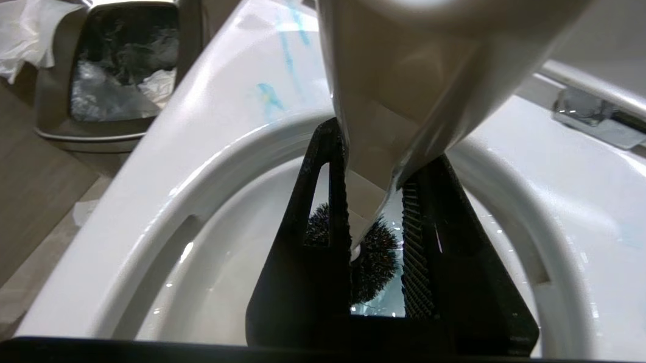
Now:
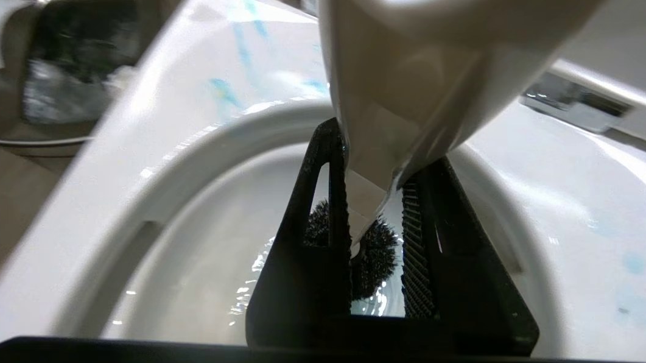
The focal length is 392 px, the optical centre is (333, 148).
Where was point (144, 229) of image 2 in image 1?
[188, 223]
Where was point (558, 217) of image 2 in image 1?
[587, 228]
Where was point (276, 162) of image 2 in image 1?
hidden
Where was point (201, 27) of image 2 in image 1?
[250, 35]
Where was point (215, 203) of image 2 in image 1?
[252, 202]
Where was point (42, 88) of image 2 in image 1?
[87, 87]
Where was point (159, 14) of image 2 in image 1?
[199, 22]
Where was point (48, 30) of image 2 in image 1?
[94, 34]
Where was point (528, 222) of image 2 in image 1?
[558, 232]
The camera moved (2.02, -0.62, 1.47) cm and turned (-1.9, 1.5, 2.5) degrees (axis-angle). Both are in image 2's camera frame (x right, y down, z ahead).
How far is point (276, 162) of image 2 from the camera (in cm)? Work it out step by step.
In image 1: hidden, so can't triangulate
Depth by eye ≈ 32.7 cm
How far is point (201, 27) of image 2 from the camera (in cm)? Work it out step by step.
In image 1: (250, 35)
Lens distortion: small
Corrected for the turn = (250, 35) rotated by (1.9, -1.5, -2.5) degrees = (233, 24)
Shift in x = 233 − 201 = 32 px
Pixels from centre = 233 − 333 = -100 px
Depth = (focal length × move right − pixels from centre × move ahead) / shift = (392 × 2.02 − (-100) × 1.47) / 32 = (791.84 − (-147)) / 32 = 938.84 / 32 = 29.3 cm
